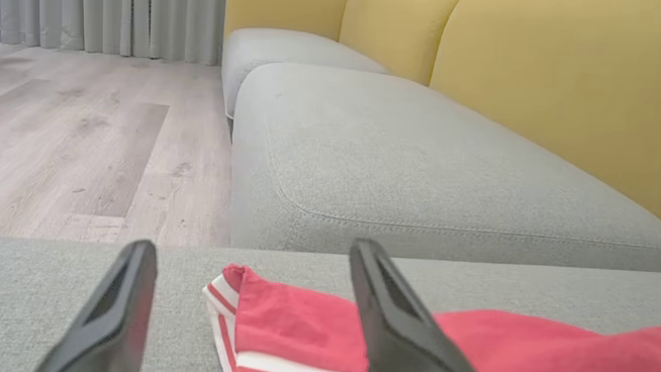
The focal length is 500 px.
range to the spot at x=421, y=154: 28.7 in.
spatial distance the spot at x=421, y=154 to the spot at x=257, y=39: 60.4 in.
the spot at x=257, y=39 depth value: 82.1 in.
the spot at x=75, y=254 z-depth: 13.1 in.
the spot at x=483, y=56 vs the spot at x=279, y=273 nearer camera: The spot at x=279, y=273.
